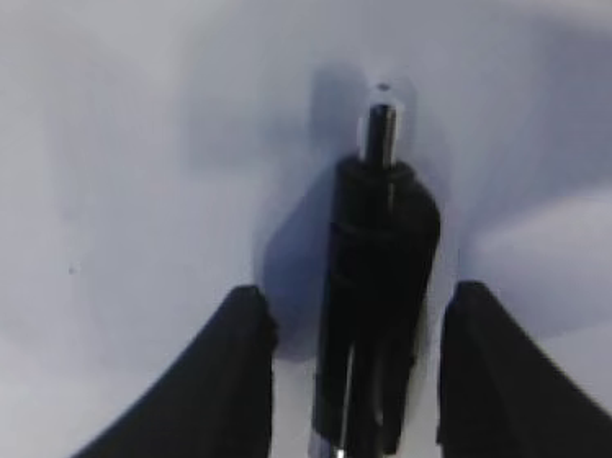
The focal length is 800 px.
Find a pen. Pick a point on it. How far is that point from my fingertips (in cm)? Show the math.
Where the fingertips would meet: pixel (352, 307), depth ≈ 12.1 cm
Pen: pixel (383, 236), depth ≈ 11.2 cm
Forward = object depth - fingertip depth = 11.2 - 12.1 = -0.9 cm
Right of the fingertips ≈ 0.4 cm
Down from the fingertips ≈ -1.2 cm
Distance = √(forward² + right² + down²) = √((-0.9)² + 0.4² + (-1.2)²) = 1.6 cm
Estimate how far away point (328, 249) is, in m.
0.118
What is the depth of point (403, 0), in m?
0.112
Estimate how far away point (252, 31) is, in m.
0.113
